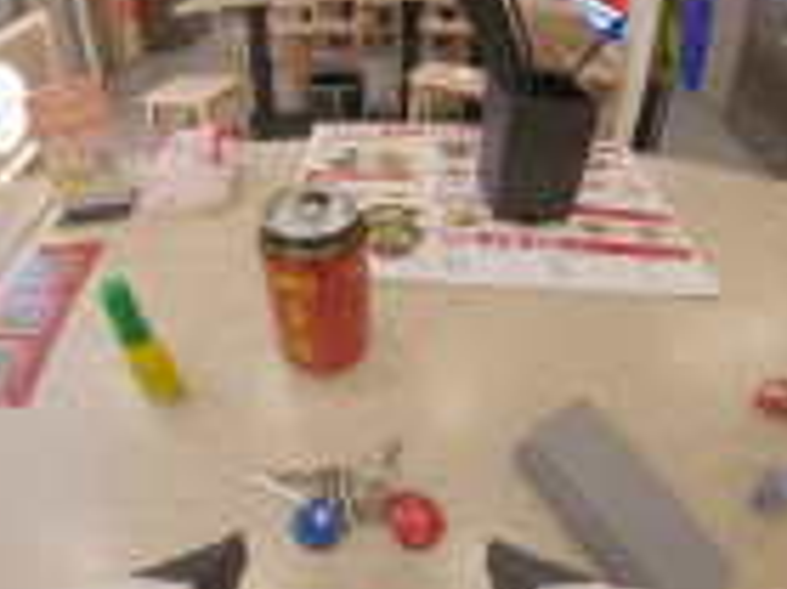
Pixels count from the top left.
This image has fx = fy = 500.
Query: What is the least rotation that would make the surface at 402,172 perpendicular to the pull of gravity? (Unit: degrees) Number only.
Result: 0
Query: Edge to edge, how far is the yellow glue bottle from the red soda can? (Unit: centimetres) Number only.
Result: 6.6
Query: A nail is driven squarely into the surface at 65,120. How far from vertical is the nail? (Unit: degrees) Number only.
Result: 89
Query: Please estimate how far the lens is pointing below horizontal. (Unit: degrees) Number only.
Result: 44
